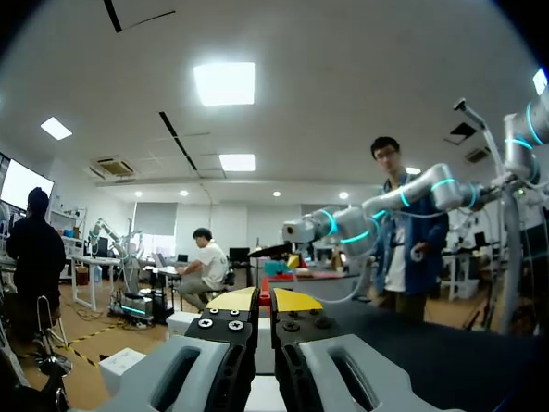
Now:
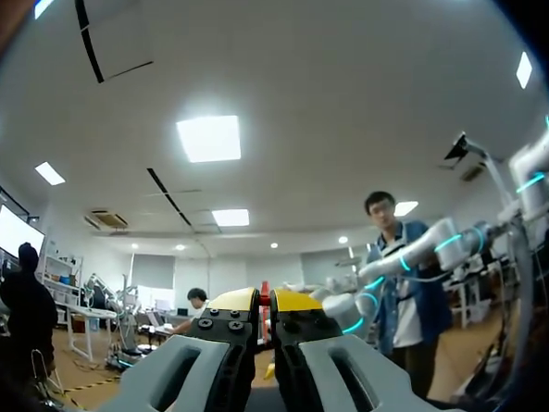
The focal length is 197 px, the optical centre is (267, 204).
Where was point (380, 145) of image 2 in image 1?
[389, 107]
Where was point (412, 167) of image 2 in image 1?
[418, 134]
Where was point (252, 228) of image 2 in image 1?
[257, 174]
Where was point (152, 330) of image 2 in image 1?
[155, 270]
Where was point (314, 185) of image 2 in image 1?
[321, 136]
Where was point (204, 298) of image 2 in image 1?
[209, 239]
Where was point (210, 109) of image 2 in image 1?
[228, 55]
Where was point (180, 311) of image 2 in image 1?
[180, 257]
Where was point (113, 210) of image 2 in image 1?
[119, 158]
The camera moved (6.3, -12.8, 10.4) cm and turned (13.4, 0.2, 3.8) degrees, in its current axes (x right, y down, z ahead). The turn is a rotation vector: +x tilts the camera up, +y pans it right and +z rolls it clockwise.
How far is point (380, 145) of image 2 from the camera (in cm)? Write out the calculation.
Match in image 1: (389, 107)
Lens distortion: too large to triangulate
Estimated depth ≈ 200.7 cm
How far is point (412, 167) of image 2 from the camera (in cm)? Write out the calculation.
Match in image 1: (418, 134)
Lens distortion: too large to triangulate
Estimated depth ≈ 237.9 cm
